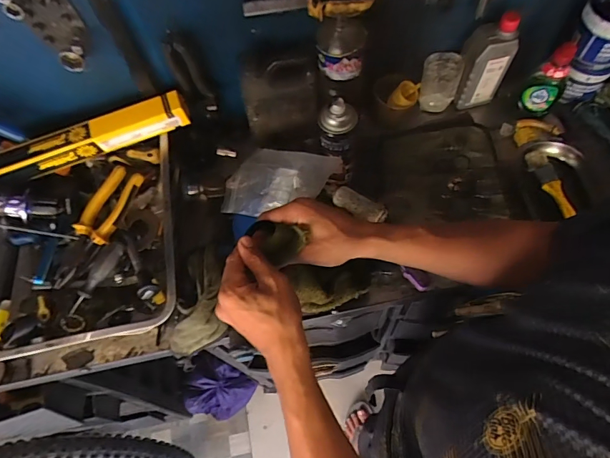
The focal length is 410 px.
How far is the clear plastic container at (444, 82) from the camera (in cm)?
78.2
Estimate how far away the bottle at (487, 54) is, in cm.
75.1
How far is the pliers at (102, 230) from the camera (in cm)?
64.6
